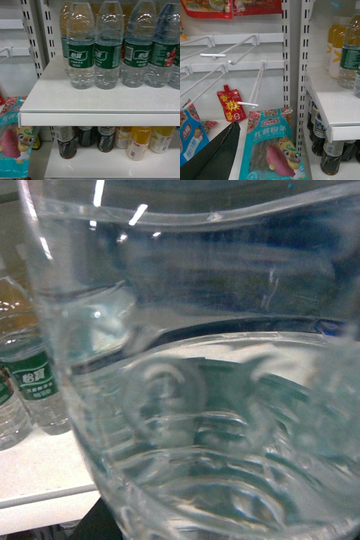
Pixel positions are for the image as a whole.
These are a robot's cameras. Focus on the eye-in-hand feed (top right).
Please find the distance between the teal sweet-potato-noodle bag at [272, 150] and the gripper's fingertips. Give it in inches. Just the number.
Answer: 16.6
